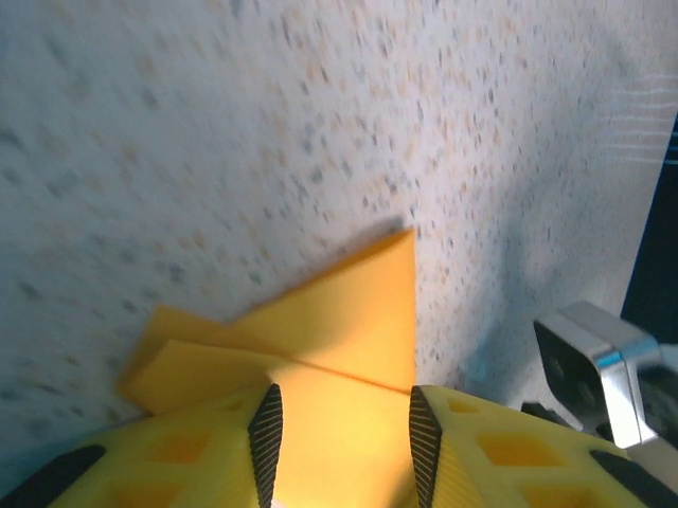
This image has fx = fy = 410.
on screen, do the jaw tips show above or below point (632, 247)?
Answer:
below
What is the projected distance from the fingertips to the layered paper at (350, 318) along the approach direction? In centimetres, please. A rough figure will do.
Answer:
~2 centimetres
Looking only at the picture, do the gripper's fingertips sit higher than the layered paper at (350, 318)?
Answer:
no
